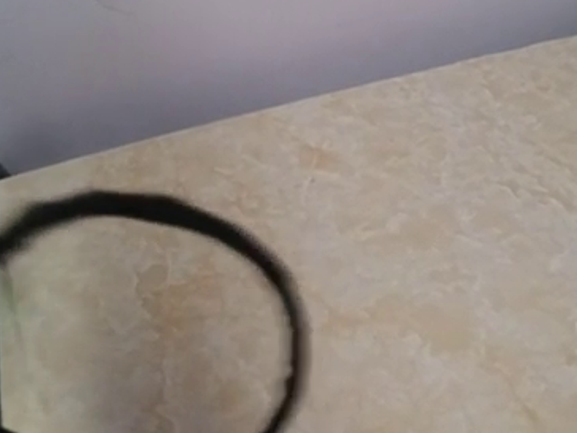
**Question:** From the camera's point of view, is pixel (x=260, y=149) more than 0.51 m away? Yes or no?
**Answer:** yes

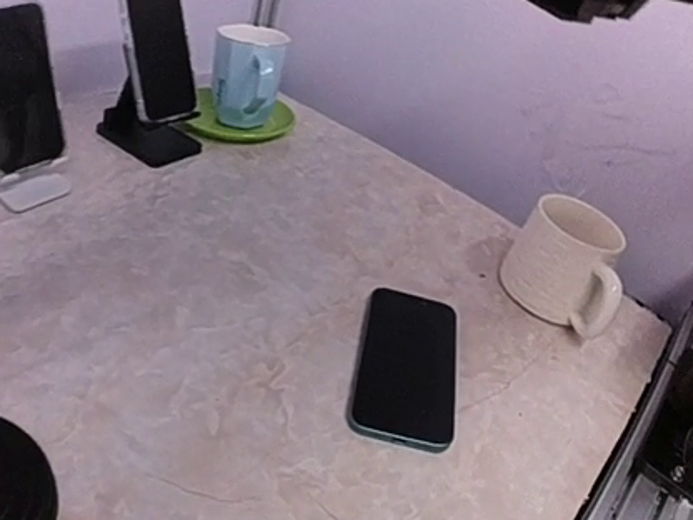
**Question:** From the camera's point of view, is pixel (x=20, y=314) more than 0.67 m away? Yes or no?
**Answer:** no

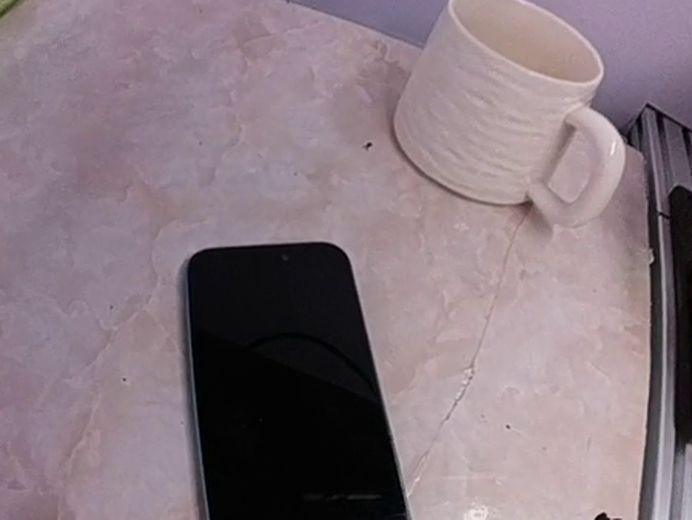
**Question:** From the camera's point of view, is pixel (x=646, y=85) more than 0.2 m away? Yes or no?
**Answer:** yes

